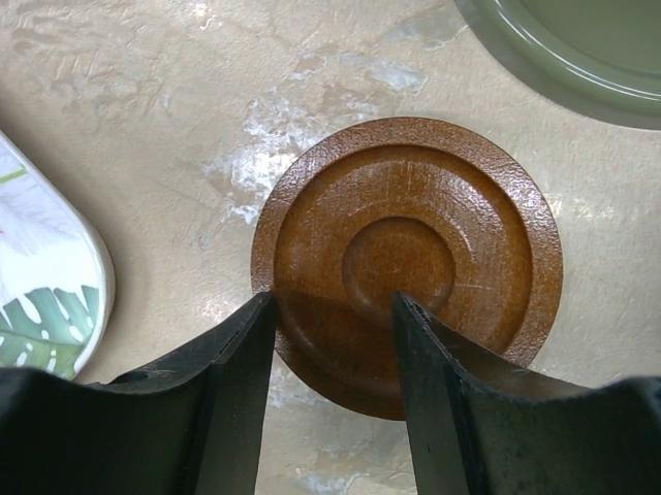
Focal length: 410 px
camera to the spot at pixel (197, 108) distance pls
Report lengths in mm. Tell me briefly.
Around 160 mm.
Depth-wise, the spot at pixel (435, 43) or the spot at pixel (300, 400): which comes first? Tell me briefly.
The spot at pixel (435, 43), it seems.
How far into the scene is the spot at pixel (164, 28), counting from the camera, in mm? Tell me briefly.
Around 158 mm.
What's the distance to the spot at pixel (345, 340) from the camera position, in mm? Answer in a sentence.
The camera is 156 mm from the spot at pixel (345, 340).
